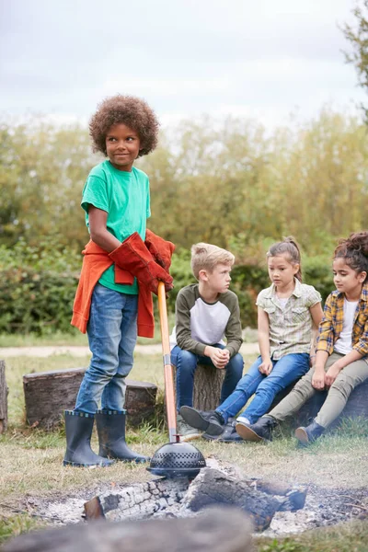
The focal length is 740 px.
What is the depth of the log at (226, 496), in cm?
261.3
